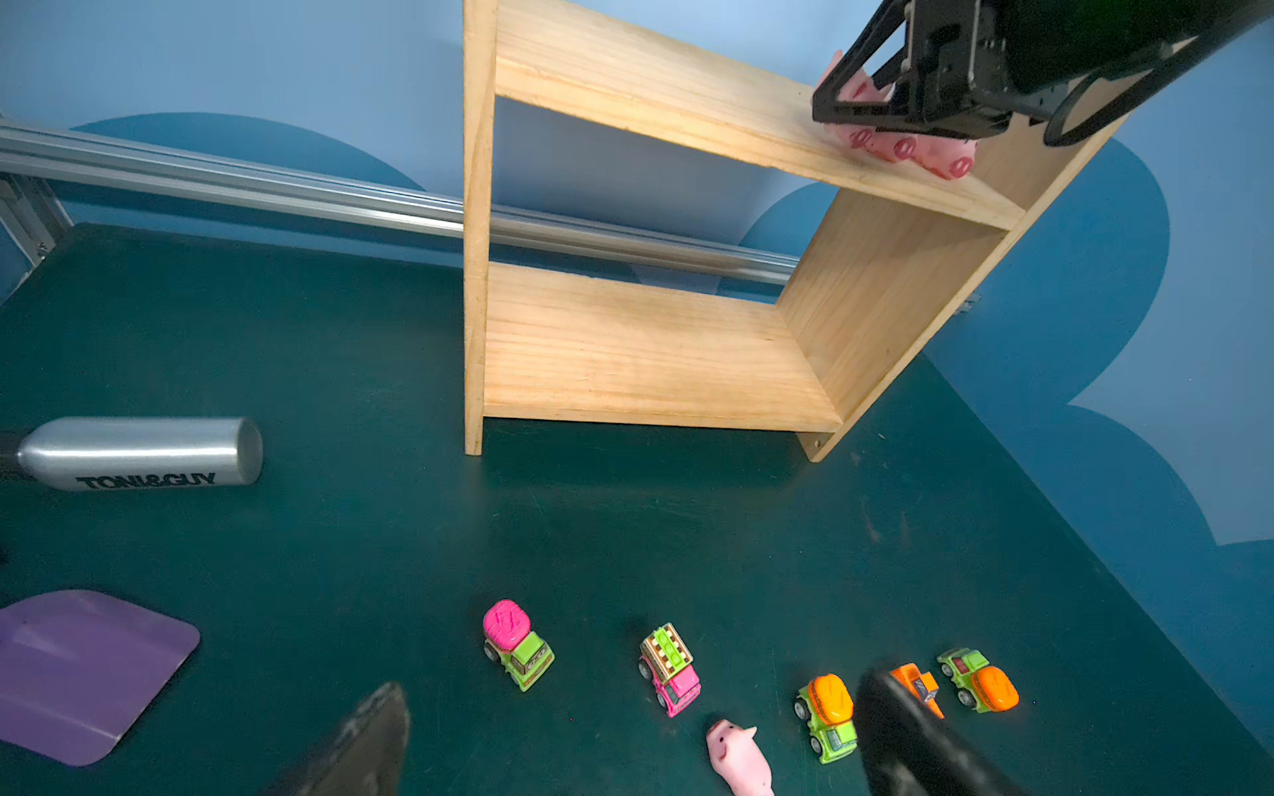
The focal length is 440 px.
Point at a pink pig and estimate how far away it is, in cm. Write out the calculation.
Position in the image: (740, 764)
Edges: (714, 769), (761, 753)
Span in pixels = sqrt((761 - 714)^2 + (769 - 753)^2) = 50 px
Real span ≈ 3.3 cm
Depth = focal length * real span / span in pixels = 440 * 3.3 / 50 = 29.0 cm
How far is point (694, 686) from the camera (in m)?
0.31
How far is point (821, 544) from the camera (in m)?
0.45
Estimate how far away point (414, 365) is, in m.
0.45
